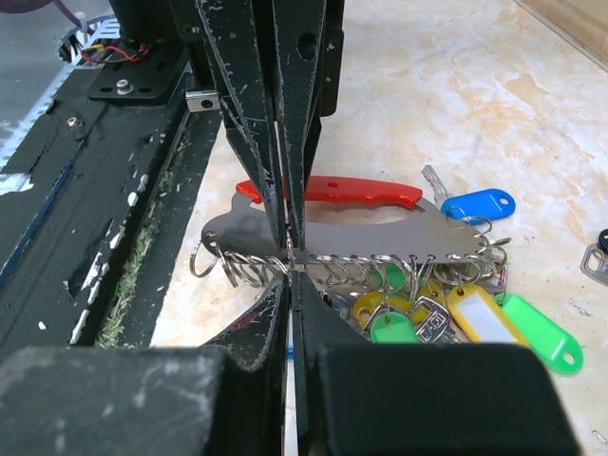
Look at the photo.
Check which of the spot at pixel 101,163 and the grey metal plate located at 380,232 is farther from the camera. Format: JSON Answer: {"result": "spot at pixel 101,163"}
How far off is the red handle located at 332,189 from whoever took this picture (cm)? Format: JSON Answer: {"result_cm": 23.7}
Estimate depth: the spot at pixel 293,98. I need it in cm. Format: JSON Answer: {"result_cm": 14.1}
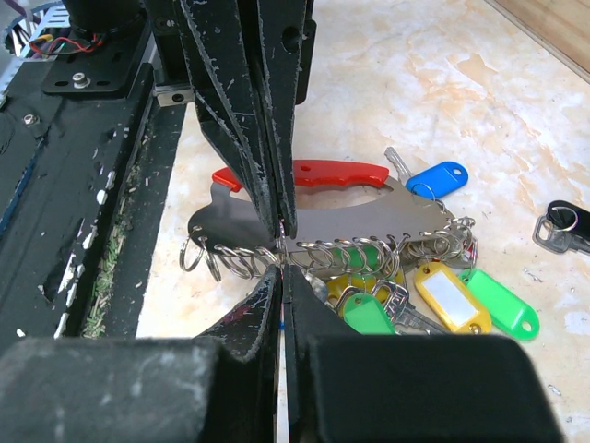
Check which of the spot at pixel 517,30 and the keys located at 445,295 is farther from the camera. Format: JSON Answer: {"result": "spot at pixel 517,30"}
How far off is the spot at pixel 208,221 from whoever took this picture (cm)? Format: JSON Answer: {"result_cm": 17.6}
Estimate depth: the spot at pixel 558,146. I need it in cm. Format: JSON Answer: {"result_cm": 25.9}
